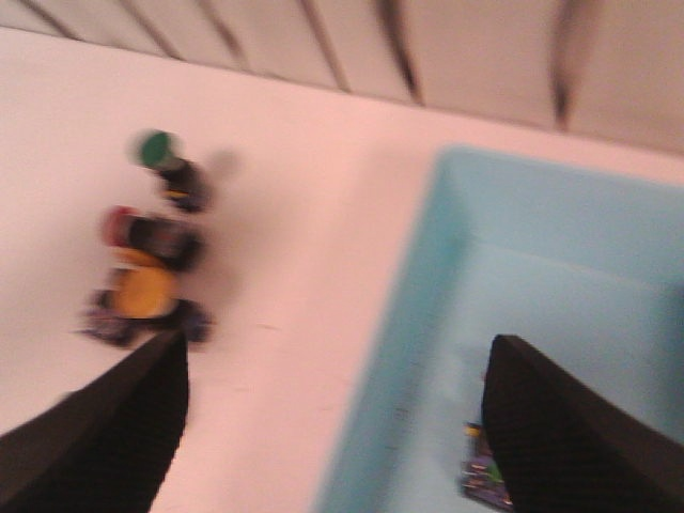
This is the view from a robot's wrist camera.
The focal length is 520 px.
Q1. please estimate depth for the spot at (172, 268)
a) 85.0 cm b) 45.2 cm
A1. b) 45.2 cm

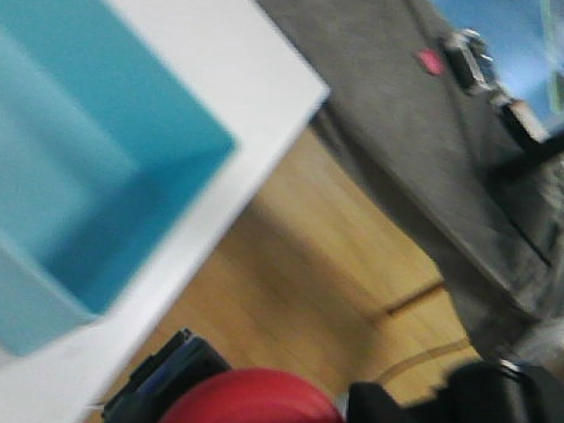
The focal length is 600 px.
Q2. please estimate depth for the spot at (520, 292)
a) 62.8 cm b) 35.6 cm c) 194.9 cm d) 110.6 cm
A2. d) 110.6 cm

